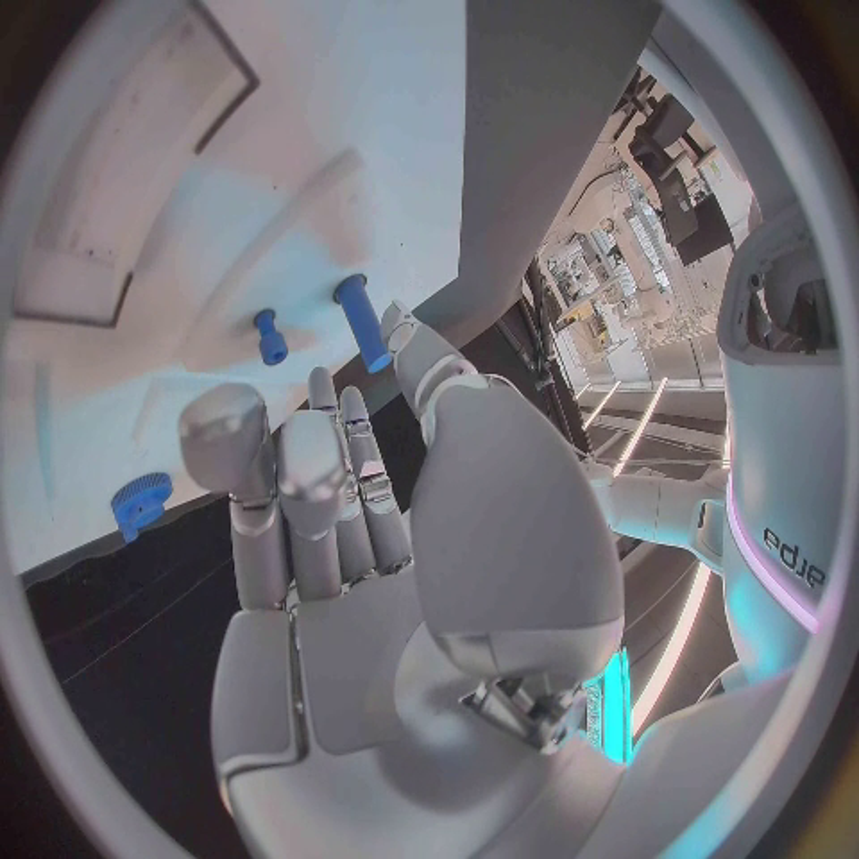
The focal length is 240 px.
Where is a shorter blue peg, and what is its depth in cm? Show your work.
Position in the image: (269, 335)
Endpoints: (266, 309), (276, 364)
Size in pixels = √((276 − 266)² + (364 − 309)²) = 56 px
Actual size ≈ 2.3 cm
Distance from the camera = focal length × actual size ÷ size in pixels = 240 × 2.3 ÷ 56 = 9.9 cm
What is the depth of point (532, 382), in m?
0.640
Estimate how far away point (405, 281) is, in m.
0.171
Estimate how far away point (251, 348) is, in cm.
11.3
